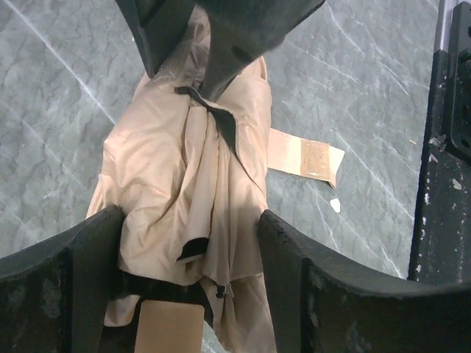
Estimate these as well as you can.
### What lateral offset separates the strap at (301, 154) from the gripper's fingertips?
a. right 7.5 cm b. left 7.5 cm
a

### Can you tell me the distance from the gripper's fingers to the tan handle knob at (168, 327)?
a. 5.2 cm b. 8.7 cm
a

### From the camera, how far is the strap at (301, 154)?
a. 11.3 cm b. 22.8 cm
b

### Forward distance along the gripper's pointing direction, fingertips to the bunched fabric at (187, 168)?
1.0 cm

